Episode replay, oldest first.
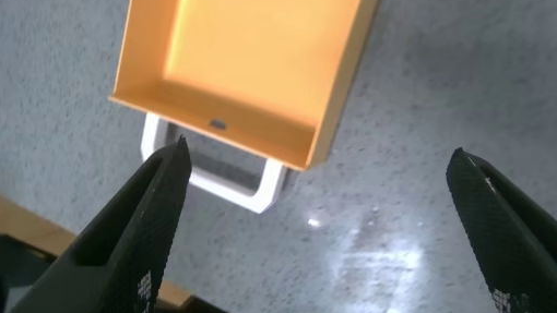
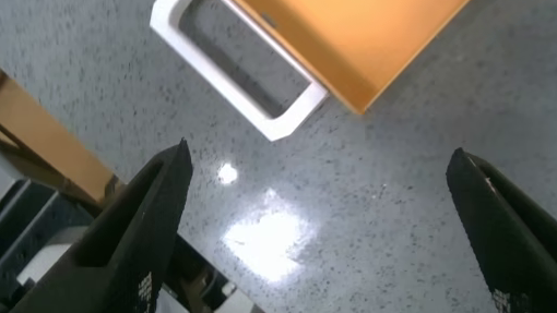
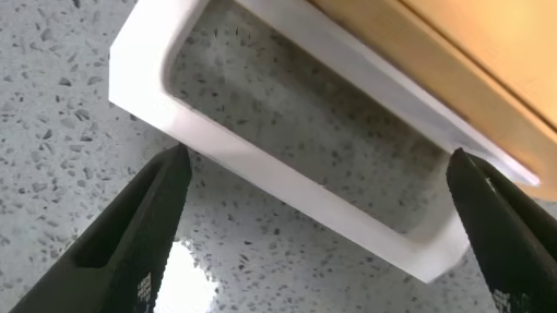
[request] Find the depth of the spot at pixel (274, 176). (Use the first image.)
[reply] ~0.301 metres
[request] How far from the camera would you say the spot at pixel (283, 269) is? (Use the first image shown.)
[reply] ~0.341 metres
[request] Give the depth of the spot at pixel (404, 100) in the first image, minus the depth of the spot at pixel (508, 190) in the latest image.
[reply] 0.197 metres
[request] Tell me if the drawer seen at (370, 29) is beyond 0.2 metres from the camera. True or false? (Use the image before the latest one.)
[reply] True
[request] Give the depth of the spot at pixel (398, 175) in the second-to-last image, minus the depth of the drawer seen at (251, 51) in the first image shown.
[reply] -0.053 metres
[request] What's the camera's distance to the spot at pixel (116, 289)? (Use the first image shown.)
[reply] ~0.074 metres
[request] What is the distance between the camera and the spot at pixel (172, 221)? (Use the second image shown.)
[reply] ~0.108 metres
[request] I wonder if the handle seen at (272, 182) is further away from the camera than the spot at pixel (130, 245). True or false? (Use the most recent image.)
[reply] True
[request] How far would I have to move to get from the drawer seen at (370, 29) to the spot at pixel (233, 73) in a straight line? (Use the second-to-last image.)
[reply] ~0.117 metres
